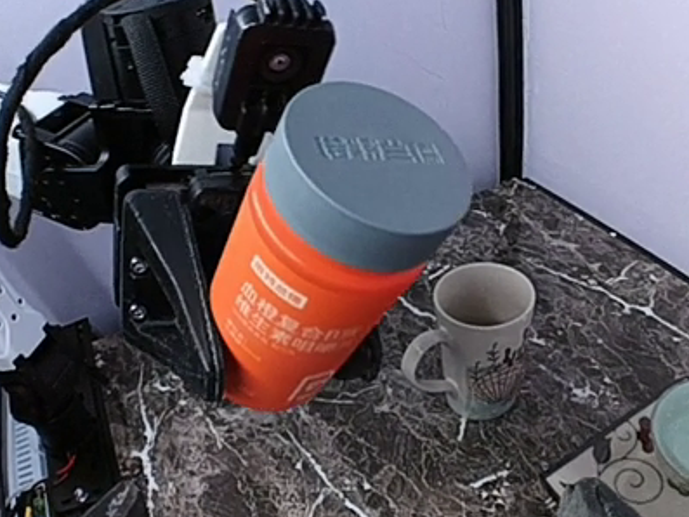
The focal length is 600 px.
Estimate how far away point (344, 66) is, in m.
0.796
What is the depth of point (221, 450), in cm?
56.4
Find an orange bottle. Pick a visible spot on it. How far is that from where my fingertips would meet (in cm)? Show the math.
Where the fingertips would meet: pixel (359, 516), depth ≈ 9.4 cm
Orange bottle: pixel (360, 188), depth ≈ 13.5 cm
Ahead = object depth - fingertip depth = 13.5 - 9.4 = 4.1 cm
Right of the fingertips ≈ 0.0 cm
Down from the fingertips ≈ -5.8 cm
Distance = √(ahead² + right² + down²) = √(4.1² + 0.0² + (-5.8)²) = 7.1 cm
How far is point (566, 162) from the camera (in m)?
0.892
